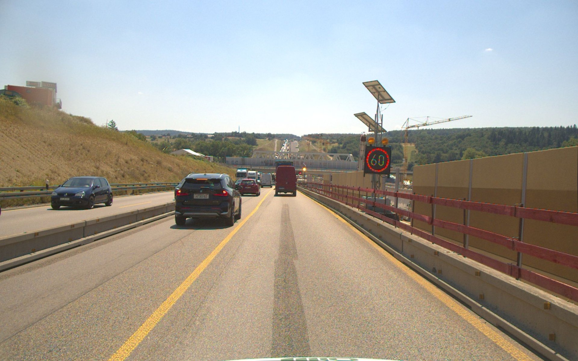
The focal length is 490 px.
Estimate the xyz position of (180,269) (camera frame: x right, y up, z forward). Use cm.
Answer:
(-187, -145, 802)

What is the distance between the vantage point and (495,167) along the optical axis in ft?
64.6

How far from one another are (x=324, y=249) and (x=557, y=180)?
892 centimetres

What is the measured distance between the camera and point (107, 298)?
608 centimetres

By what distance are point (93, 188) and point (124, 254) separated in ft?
49.9

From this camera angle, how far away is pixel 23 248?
27.4 feet

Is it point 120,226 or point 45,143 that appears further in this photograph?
point 45,143

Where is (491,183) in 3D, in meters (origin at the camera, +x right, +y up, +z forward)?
(8.13, -0.24, 20.02)

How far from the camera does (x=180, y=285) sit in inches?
274

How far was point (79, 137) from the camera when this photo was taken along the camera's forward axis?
190 feet

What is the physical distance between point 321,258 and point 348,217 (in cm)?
891

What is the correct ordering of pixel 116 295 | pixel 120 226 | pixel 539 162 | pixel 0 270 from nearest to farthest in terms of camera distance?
pixel 116 295 → pixel 0 270 → pixel 120 226 → pixel 539 162

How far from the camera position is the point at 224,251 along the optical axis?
9977 millimetres

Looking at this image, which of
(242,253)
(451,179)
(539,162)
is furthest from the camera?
(451,179)

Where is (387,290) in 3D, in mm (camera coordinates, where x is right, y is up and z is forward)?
(1330, -1522, 6867)

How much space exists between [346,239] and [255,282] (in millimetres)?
5603

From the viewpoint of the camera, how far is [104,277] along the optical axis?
24.1 ft

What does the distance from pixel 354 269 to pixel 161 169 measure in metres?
73.8

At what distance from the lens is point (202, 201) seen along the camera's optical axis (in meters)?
14.4

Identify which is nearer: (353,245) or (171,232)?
(353,245)

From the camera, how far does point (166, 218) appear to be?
17.8 metres

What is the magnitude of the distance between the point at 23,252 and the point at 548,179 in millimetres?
14860
